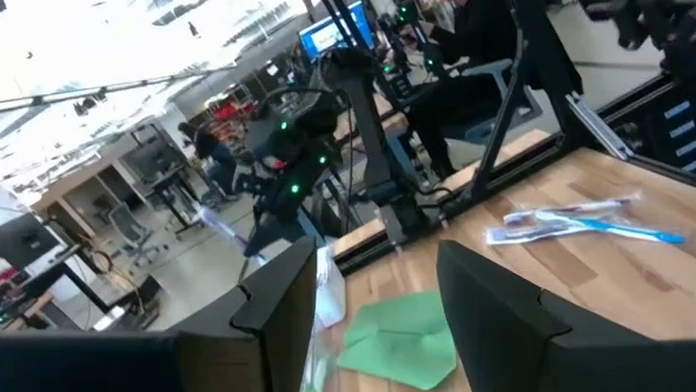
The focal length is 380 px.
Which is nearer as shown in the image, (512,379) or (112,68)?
(512,379)

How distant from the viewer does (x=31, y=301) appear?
3.02 m

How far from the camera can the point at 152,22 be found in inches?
173.18

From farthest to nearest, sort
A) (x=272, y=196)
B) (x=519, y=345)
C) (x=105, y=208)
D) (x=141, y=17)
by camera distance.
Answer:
(x=105, y=208)
(x=141, y=17)
(x=272, y=196)
(x=519, y=345)

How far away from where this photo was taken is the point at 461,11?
2168 millimetres

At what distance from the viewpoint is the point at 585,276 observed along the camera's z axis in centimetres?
49.5

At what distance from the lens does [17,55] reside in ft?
11.08

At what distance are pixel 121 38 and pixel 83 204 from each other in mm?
2096

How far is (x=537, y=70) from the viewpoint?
690 millimetres

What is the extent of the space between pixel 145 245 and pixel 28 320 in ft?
7.06

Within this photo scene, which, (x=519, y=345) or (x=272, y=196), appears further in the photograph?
(x=272, y=196)

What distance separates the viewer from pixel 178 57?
4713 mm

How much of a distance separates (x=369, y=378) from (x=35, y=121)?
542.8 cm

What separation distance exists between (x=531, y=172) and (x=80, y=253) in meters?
4.47

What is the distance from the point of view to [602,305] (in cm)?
44.9

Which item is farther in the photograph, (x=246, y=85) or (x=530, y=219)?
(x=246, y=85)

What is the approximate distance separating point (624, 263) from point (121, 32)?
5053 millimetres

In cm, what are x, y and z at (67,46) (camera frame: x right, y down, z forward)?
(-280.7, -149.9, 375.0)

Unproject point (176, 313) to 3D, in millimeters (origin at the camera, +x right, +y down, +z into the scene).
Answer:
(-1549, 1060, 3401)

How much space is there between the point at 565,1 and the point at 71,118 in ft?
20.89

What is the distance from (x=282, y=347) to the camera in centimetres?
7.0

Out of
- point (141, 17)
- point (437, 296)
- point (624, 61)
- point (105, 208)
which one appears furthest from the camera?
point (105, 208)

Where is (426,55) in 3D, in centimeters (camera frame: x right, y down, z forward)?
(37.8, -67.2, 182.5)
